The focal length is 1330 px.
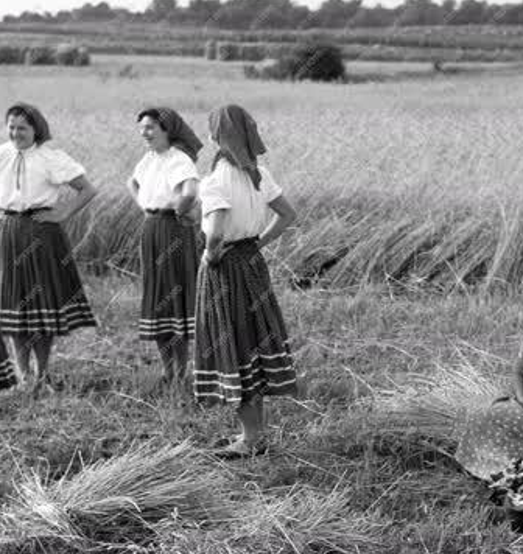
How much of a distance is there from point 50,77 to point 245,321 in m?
18.2

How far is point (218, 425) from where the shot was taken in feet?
19.7

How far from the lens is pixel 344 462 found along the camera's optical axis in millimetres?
5375

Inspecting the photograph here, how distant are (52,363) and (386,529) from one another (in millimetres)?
3044

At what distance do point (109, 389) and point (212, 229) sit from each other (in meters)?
1.50

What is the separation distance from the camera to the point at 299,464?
537cm

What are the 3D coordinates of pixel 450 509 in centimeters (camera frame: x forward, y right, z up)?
(491, 71, -87)

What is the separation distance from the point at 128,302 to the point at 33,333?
178 centimetres

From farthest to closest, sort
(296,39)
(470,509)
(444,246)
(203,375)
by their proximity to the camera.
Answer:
1. (296,39)
2. (444,246)
3. (203,375)
4. (470,509)

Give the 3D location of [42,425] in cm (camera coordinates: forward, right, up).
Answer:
(605, -99, -67)

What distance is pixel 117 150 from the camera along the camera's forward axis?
12129mm

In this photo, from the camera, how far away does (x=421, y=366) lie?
6.78m

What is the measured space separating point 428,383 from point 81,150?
6601mm

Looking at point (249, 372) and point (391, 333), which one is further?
point (391, 333)

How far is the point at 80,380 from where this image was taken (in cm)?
681

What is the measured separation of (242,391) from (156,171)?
4.98 ft

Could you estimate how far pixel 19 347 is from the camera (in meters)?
6.91

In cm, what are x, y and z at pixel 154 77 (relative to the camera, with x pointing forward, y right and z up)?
(2214, -174, 328)

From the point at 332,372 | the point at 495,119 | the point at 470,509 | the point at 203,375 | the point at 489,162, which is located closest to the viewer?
the point at 470,509

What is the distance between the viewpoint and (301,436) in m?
5.73

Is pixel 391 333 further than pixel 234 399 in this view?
Yes

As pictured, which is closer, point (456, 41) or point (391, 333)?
point (391, 333)

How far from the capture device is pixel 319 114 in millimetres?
14924
